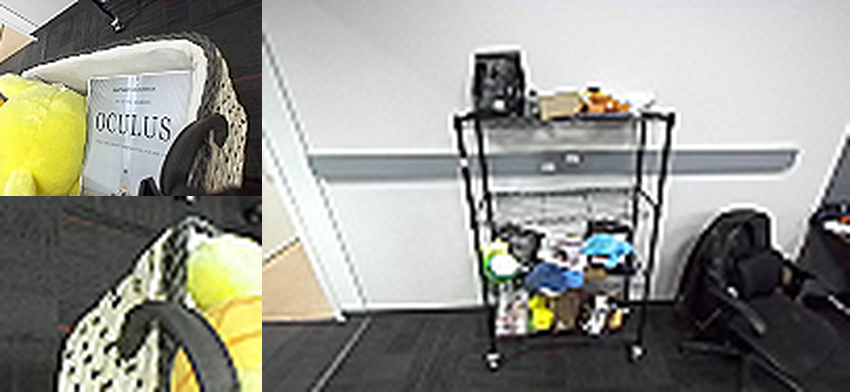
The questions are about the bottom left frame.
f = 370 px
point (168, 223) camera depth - 130.3 cm
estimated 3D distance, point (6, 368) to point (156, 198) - 76.5 cm
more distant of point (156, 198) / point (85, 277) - point (156, 198)
